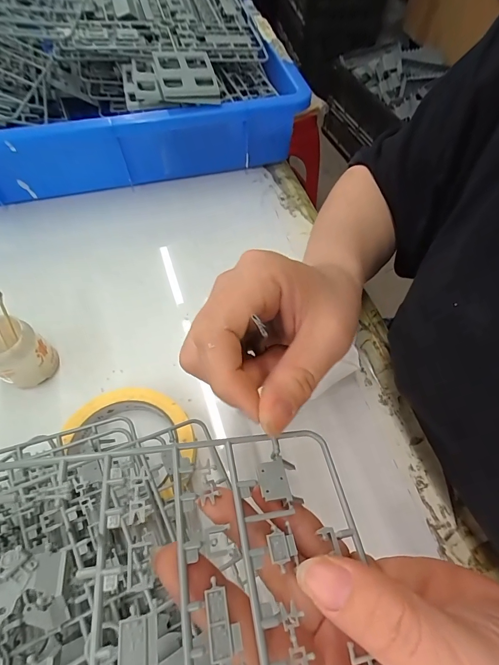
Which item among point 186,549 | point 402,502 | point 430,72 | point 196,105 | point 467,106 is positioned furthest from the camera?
point 430,72

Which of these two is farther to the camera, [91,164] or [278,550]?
[91,164]

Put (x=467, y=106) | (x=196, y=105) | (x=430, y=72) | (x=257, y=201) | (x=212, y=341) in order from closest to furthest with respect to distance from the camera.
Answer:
1. (x=212, y=341)
2. (x=467, y=106)
3. (x=196, y=105)
4. (x=257, y=201)
5. (x=430, y=72)

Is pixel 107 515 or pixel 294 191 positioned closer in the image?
pixel 107 515

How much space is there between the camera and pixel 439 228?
0.823ft

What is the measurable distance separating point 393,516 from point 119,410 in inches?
9.03

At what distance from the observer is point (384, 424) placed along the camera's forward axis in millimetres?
274

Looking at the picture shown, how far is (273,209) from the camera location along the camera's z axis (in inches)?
16.38

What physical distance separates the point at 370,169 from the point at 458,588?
33.7 centimetres

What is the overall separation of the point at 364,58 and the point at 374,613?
7.252 ft

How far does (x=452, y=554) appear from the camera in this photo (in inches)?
8.61

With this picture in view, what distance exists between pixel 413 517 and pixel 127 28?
1.817 feet

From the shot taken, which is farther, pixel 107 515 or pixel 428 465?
pixel 428 465

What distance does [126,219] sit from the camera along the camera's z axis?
1.322ft

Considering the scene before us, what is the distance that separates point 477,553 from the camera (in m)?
0.218

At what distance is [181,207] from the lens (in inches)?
16.57

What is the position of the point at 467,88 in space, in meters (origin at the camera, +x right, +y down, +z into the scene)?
(0.136, -0.149, 0.223)

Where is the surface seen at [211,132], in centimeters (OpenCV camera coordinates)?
(-3.9, -20.7, 38.7)

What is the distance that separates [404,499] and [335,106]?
6.650 ft

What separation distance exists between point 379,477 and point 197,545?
0.626ft

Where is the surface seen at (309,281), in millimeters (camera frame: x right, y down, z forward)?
(29, -23, 166)

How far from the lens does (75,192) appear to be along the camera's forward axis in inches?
16.41

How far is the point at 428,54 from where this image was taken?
70.29 inches
